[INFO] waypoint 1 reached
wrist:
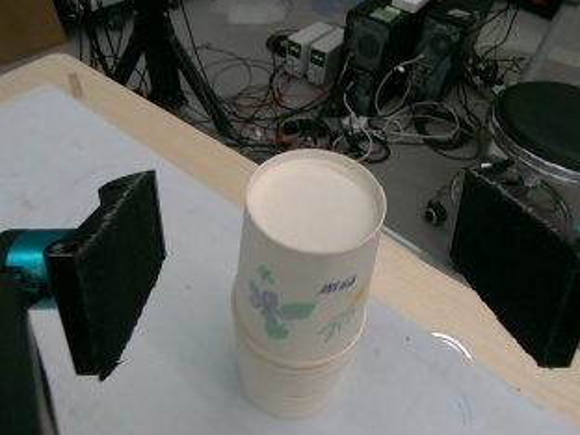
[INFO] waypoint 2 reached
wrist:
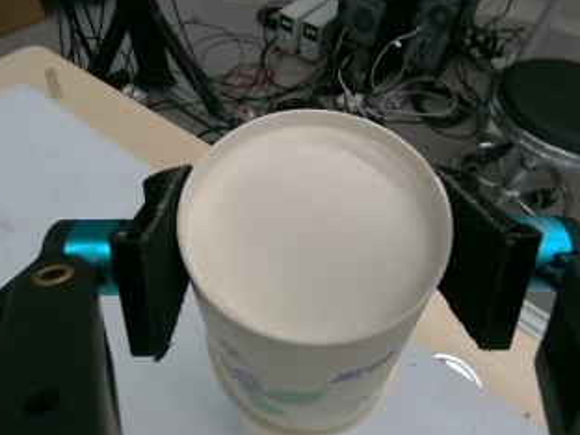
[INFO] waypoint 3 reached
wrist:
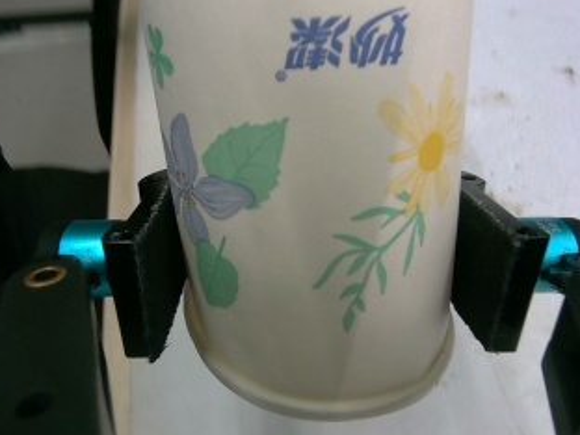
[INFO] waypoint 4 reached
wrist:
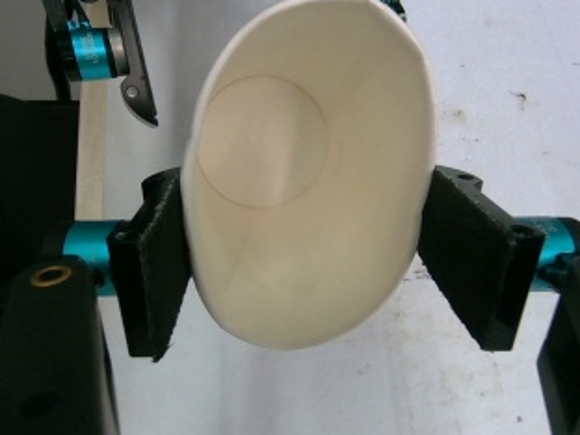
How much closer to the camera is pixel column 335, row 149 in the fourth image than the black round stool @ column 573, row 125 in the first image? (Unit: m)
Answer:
0.74m.
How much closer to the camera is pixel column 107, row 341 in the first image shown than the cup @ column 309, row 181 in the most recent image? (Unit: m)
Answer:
0.07m.
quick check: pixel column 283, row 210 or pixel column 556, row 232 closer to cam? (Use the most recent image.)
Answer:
Pixel column 556, row 232.
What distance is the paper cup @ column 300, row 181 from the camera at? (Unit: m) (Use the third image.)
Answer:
0.07m.
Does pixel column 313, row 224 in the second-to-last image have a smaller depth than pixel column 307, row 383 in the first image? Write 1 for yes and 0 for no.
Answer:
1
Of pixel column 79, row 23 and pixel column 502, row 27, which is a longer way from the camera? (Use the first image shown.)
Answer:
Pixel column 502, row 27.
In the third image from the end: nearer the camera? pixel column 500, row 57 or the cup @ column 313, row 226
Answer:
The cup @ column 313, row 226.
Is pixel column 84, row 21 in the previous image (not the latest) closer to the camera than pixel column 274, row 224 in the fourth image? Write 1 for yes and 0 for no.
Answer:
0
